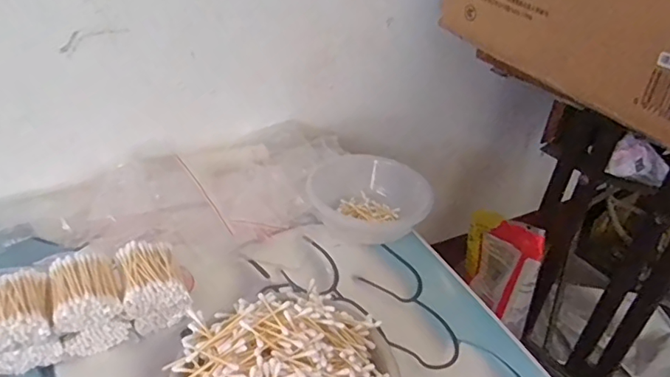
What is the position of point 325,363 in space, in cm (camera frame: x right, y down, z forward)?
(-0.8, 14.4, 41.4)

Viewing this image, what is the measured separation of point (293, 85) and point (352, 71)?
10.9 cm

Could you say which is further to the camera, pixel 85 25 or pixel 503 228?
pixel 503 228

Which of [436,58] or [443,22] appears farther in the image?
[436,58]

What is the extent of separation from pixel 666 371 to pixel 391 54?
1.00 m

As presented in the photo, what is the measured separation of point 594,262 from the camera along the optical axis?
4.602 feet

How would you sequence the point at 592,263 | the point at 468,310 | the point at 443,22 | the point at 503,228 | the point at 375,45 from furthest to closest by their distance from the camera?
the point at 592,263, the point at 503,228, the point at 375,45, the point at 443,22, the point at 468,310

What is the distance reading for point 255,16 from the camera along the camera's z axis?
2.429 feet

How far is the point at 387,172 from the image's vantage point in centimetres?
74.6

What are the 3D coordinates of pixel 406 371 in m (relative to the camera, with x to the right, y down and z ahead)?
(0.076, 0.193, 0.526)

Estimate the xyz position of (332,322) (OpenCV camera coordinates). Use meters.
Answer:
(-0.002, 0.119, 0.446)

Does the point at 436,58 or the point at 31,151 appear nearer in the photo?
the point at 31,151

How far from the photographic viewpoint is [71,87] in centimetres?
66.4

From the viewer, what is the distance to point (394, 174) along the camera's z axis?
74.2cm

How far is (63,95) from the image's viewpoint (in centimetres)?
66.5

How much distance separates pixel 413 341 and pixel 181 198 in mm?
360

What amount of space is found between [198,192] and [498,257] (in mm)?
615

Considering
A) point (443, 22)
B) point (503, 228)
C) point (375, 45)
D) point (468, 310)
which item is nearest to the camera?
point (468, 310)

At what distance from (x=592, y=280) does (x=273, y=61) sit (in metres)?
1.03

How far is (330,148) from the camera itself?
0.81 m

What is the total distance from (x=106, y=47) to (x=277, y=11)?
0.791 feet

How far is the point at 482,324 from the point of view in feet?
1.91

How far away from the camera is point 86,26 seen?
0.64m
